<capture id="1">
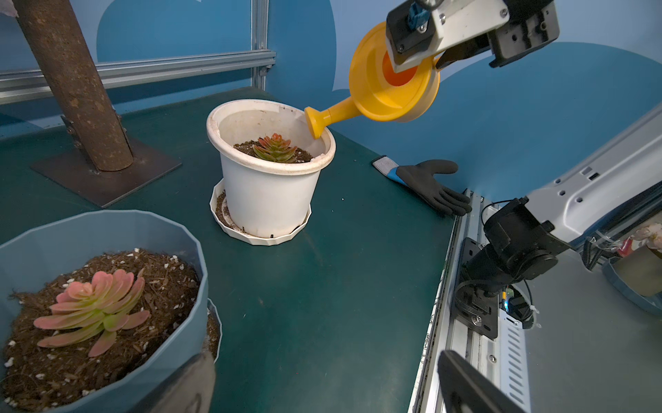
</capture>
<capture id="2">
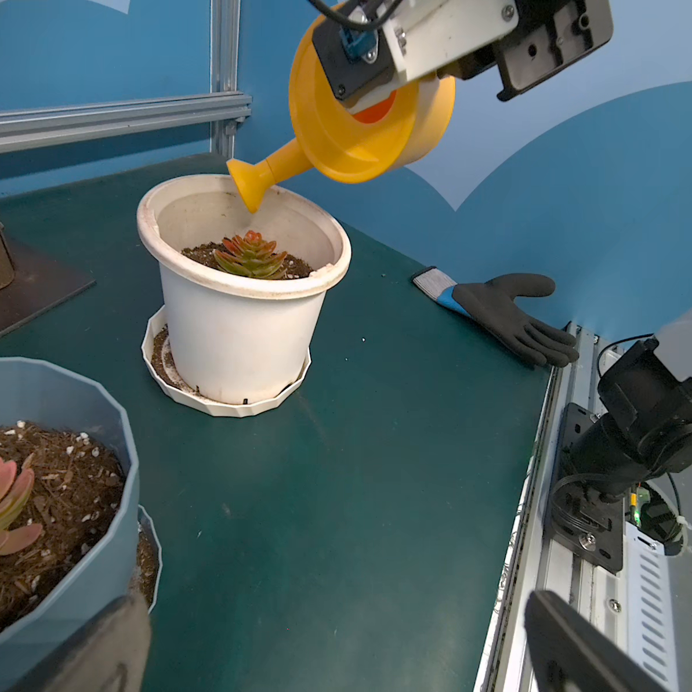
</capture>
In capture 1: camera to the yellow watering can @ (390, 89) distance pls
I'd say 26.2 centimetres.
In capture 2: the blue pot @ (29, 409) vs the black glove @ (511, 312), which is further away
The black glove is the farther one.
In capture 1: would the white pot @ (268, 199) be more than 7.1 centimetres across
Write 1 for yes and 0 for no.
1
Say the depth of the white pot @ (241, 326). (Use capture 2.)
Roughly 29.1 centimetres.
